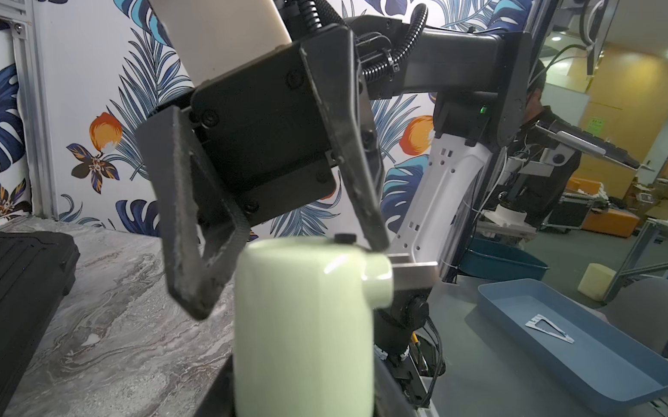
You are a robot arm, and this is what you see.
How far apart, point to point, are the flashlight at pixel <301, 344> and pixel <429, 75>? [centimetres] 29.2
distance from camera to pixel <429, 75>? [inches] 11.6
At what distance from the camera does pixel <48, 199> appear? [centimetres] 65.0
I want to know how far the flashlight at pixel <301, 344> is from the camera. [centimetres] 6.4
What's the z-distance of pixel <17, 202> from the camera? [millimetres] 611
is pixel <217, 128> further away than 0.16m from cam Nope.
